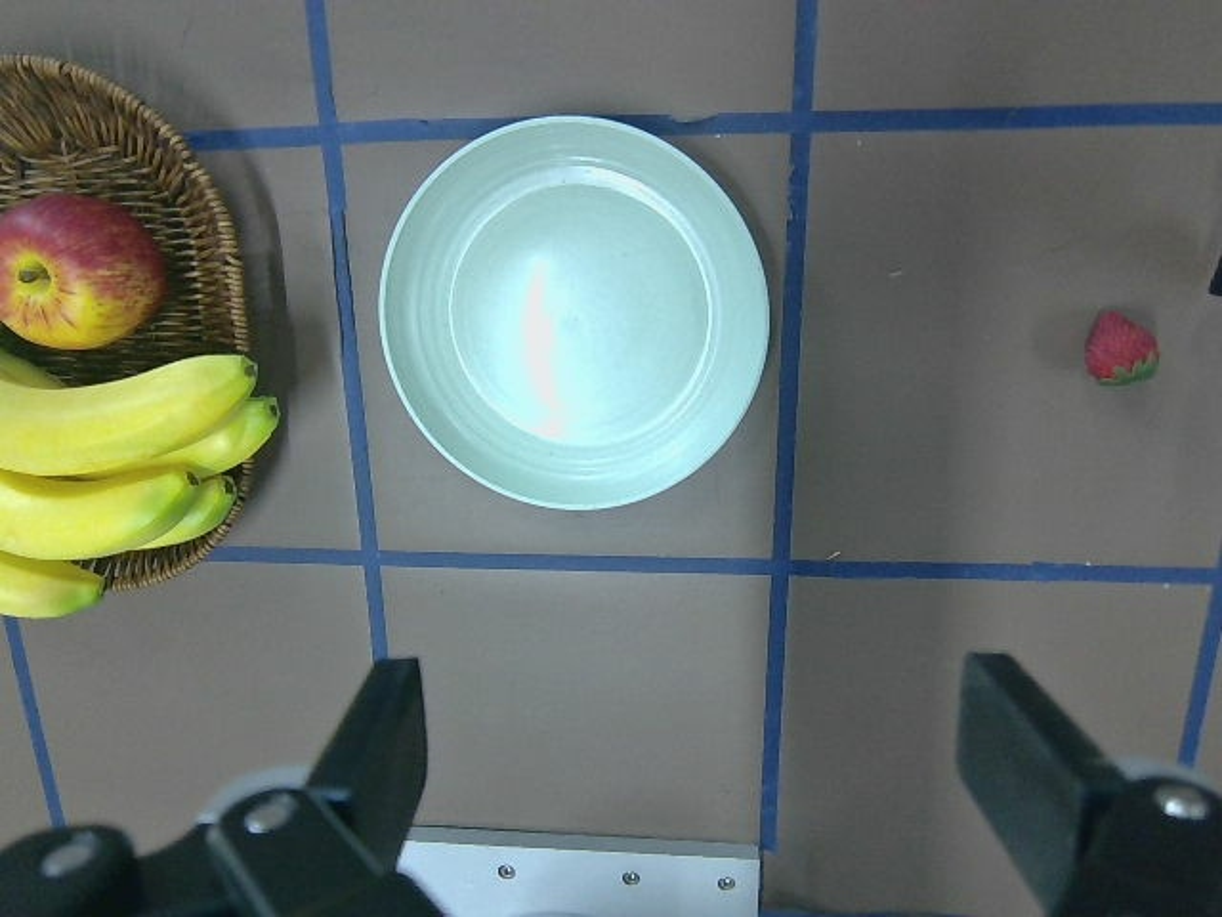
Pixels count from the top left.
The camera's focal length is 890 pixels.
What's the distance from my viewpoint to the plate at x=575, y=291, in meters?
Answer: ~0.465 meters.
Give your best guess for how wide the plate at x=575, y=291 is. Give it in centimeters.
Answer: ~19.8 centimeters.
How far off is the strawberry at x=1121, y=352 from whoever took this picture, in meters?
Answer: ~0.431 meters.
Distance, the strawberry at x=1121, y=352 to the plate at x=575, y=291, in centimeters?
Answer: ~27.0 centimeters.
